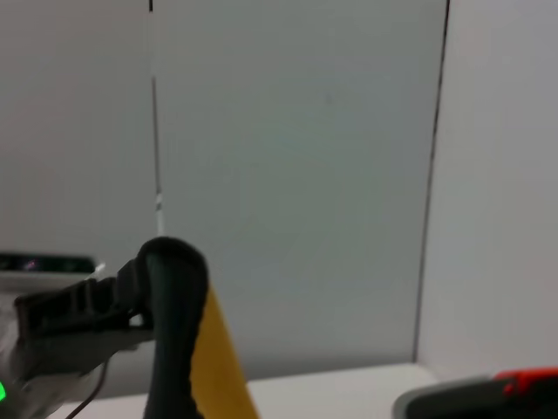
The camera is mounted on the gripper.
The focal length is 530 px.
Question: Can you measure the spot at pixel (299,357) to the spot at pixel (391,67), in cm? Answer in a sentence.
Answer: Taking depth into account, the spot at pixel (299,357) and the spot at pixel (391,67) are 46.9 cm apart.

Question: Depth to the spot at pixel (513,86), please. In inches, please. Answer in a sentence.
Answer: The estimated depth of the spot at pixel (513,86) from the camera is 25.1 in.

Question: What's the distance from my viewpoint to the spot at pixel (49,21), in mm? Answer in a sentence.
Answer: Along the camera's viewing axis, the spot at pixel (49,21) is 636 mm out.

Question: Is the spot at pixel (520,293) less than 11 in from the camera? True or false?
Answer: False

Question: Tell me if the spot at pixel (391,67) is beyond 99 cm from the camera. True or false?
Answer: False

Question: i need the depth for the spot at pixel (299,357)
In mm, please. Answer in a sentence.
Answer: The distance between the lens and the spot at pixel (299,357) is 856 mm.

